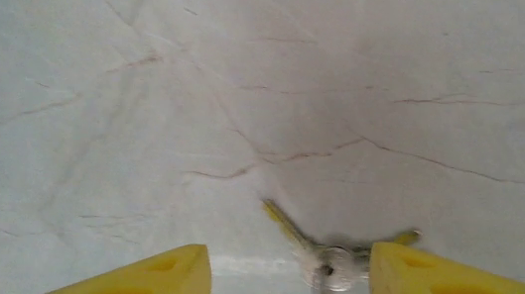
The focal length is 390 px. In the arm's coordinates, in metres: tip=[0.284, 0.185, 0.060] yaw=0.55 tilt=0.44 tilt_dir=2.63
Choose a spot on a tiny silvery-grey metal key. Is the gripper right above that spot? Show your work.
Tiny silvery-grey metal key: pixel (326, 267)
Where the gripper would land: (317, 204)
Offset right in the picture ≈ 0.003 m
Offset up in the picture ≈ -0.024 m
Picture right, in the arm's axes = (cos(yaw), sin(yaw)) = (cos(0.55), sin(0.55)) = (0.853, 0.523)
Picture up, in the arm's axes = (-sin(yaw), cos(yaw)) = (-0.523, 0.853)
Move = offset right × picture right + offset up × picture up = 0.003 × (0.853, 0.523) + (-0.024) × (-0.523, 0.853) = (0.015, -0.019) m
New position = tip + move = (0.284, 0.185) + (0.015, -0.019) = (0.299, 0.166) m
Distance to move = √(0.015² + (-0.019)²) = 0.024 m
Lined up (within 0.02 m)? 0.024 ≥ 0.02, so no
